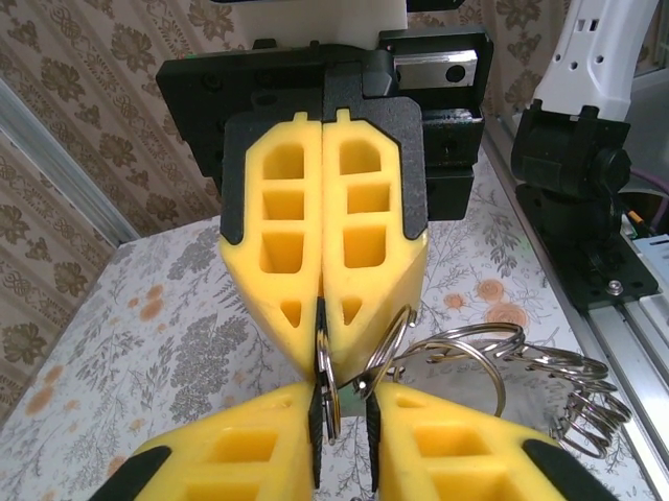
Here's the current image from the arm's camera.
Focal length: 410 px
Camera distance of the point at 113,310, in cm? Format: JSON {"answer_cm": 65.0}
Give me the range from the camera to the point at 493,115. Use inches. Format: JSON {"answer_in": 26.5}
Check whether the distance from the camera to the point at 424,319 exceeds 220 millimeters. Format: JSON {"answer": true}
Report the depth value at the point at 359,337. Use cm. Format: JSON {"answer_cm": 9.0}
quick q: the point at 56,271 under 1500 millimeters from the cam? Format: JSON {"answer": true}
